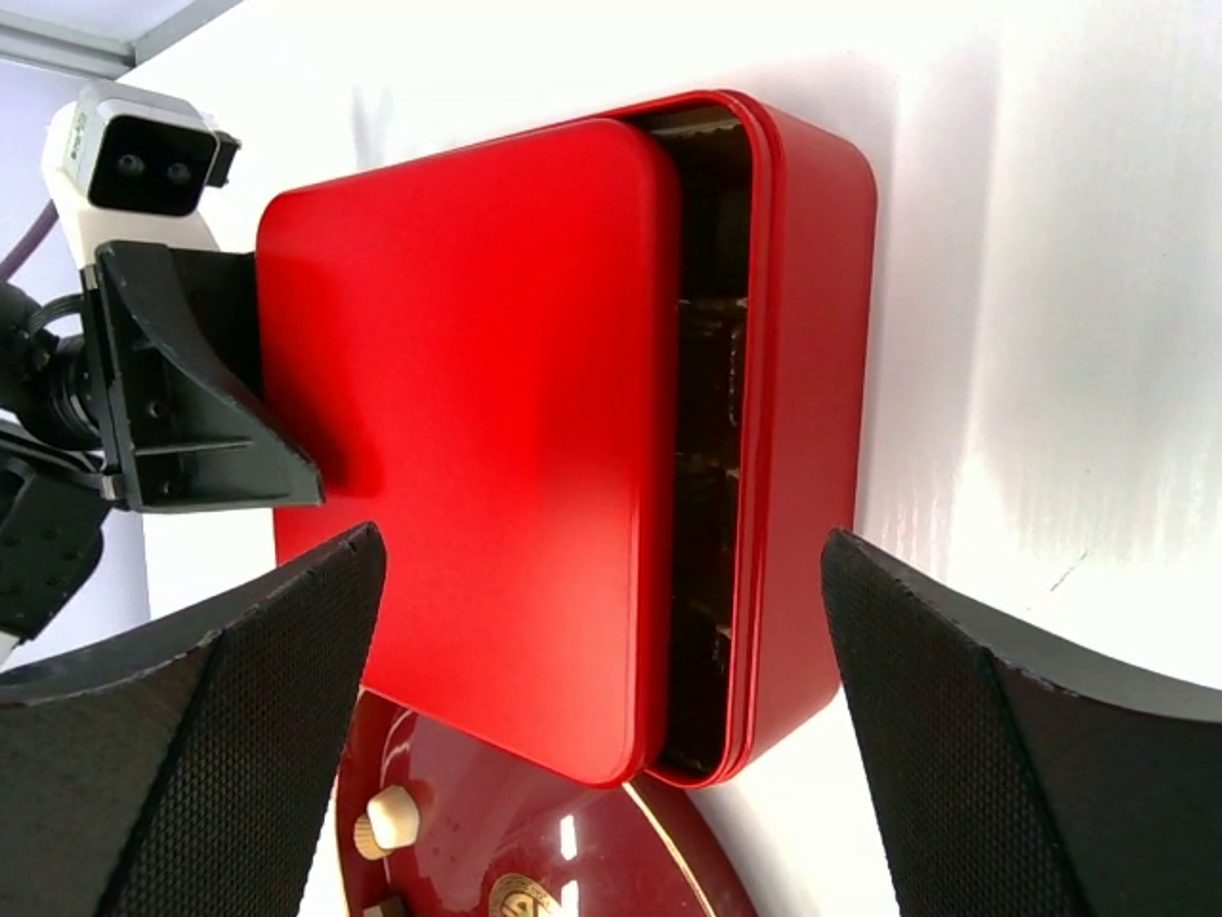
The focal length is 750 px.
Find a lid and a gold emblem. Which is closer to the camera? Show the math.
Lid: pixel (468, 304), depth ≈ 21.5 cm
Gold emblem: pixel (524, 889), depth ≈ 35.1 cm
Comparison: 21.5 < 35.1
Answer: lid
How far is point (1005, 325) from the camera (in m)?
0.191
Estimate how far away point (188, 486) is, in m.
0.270
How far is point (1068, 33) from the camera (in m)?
0.176
